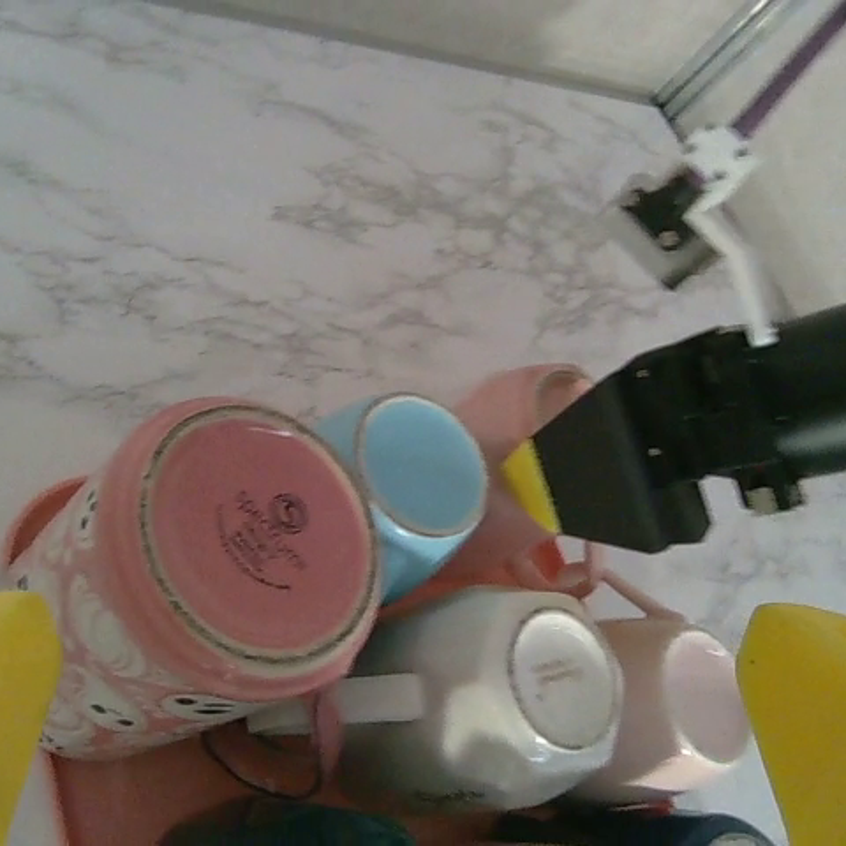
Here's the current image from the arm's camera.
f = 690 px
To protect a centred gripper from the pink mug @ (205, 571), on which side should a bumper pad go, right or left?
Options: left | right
left
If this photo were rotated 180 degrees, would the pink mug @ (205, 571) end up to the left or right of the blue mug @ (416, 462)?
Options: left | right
right
